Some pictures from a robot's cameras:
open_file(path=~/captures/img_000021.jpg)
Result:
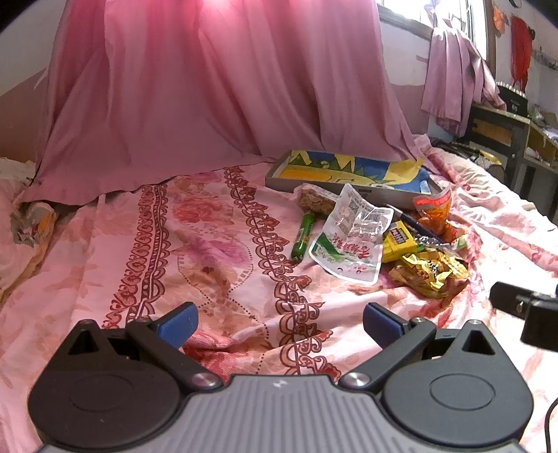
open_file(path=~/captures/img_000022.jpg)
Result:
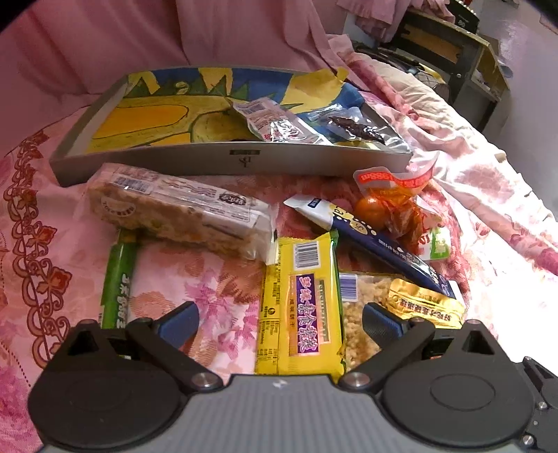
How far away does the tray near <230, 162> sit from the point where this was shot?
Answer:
about 8.0 inches
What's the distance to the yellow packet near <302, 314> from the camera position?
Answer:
about 5.8 inches
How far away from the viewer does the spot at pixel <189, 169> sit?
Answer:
about 7.9 inches
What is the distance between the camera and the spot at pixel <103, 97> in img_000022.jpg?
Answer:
about 9.7 inches
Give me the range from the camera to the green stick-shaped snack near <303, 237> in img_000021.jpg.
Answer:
about 14.2 inches
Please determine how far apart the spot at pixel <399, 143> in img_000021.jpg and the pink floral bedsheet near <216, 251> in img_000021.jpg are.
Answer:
about 28.4 inches
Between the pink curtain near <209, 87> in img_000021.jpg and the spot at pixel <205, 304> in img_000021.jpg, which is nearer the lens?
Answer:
the spot at pixel <205, 304> in img_000021.jpg
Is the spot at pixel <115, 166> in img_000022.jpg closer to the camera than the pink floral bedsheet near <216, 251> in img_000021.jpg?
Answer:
yep
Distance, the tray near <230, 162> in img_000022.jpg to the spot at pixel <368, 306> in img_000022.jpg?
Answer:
about 6.0 inches
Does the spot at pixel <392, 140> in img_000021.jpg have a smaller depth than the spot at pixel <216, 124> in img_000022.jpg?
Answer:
nope
